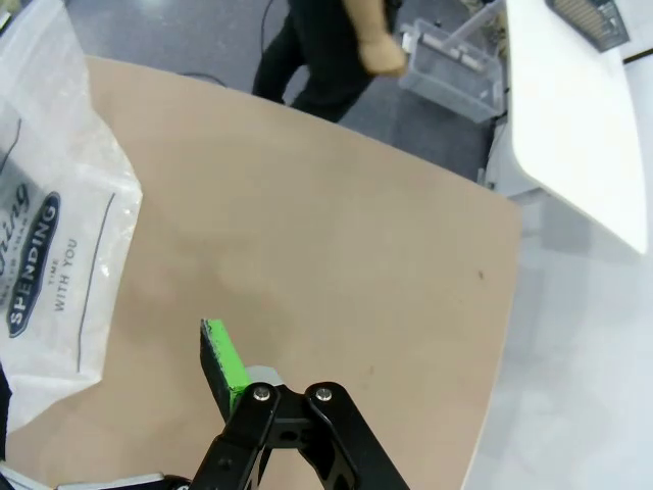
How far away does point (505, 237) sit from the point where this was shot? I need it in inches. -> The estimated depth of point (505, 237) from the camera is 17.0 in.
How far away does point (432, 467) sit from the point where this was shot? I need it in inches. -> The estimated depth of point (432, 467) from the camera is 16.3 in.
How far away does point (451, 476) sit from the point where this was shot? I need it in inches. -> The estimated depth of point (451, 476) from the camera is 16.0 in.
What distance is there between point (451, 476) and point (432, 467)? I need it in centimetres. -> Point (451, 476) and point (432, 467) are 3.1 cm apart.
